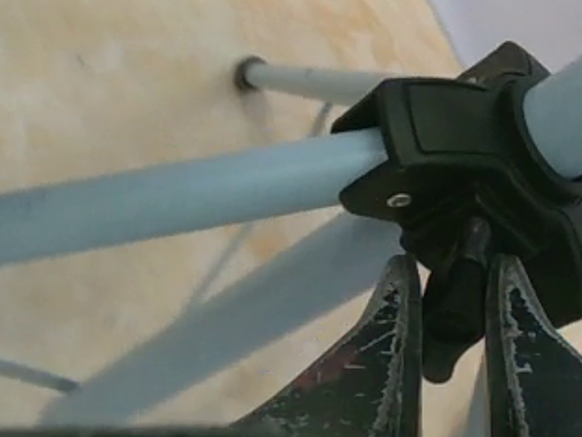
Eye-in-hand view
the depth at the small black knob at pixel x=456, y=274, in centimetres?
=> Approximately 13.3 cm
Figure out whether the black collar at pixel x=484, y=162 or the spot at x=341, y=250 is nearer the camera.
=> The black collar at pixel x=484, y=162
Figure out whether the spot at x=419, y=417 or the spot at x=185, y=155 is nearer the camera.
=> The spot at x=419, y=417
What's farther from the viewpoint: the spot at x=175, y=250 or the spot at x=352, y=54?
=> The spot at x=352, y=54
